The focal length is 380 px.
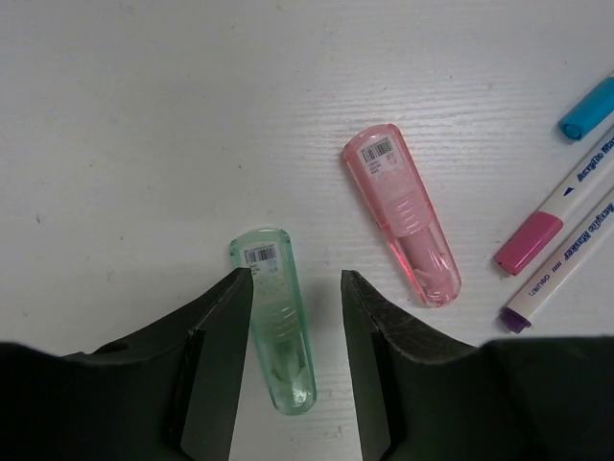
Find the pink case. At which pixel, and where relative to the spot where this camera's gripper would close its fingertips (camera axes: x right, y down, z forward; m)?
(403, 216), offset (0.046, -0.025, 0.012)

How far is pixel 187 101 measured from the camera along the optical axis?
17.0cm

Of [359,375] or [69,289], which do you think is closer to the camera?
[359,375]

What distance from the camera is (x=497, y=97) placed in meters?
0.172

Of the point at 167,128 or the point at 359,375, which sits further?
the point at 167,128

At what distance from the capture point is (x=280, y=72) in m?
0.170

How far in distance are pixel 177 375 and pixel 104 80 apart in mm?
157

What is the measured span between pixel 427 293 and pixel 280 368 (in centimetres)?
7.4

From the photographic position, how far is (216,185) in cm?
17.2

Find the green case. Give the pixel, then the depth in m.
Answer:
[280, 354], 0.168 m

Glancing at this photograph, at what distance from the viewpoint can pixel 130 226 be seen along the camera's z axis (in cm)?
17.3

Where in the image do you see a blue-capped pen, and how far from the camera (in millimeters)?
(587,108), 166 millimeters

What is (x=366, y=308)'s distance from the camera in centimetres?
9.9

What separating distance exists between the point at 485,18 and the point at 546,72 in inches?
1.47

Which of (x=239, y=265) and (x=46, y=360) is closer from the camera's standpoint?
(x=46, y=360)

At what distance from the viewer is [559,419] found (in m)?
0.030

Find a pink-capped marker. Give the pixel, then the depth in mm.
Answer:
(561,197), 168 mm

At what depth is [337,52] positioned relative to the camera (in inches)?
6.70

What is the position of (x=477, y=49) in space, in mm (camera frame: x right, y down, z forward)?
(77, -86, 171)

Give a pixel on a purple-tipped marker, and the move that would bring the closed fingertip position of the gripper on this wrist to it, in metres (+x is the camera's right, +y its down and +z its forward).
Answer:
[566, 261], offset (0.122, -0.005, 0.019)

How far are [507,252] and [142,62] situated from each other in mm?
187

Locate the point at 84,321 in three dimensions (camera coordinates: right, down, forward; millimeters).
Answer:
(-106, 40, 175)
